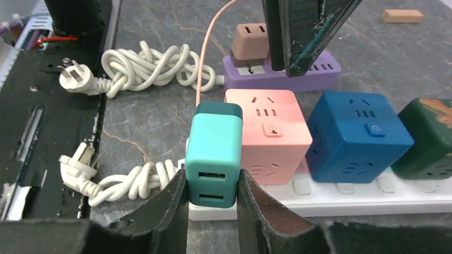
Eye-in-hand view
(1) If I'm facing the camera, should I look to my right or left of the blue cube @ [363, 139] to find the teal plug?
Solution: Right.
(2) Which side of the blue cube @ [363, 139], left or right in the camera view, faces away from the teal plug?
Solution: Right.
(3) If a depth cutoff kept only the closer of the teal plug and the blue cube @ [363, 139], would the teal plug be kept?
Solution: Yes.
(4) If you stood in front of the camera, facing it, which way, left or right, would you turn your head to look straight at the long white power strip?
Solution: Left.
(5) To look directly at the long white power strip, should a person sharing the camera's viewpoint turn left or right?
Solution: Right.
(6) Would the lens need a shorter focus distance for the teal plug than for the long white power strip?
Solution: Yes.
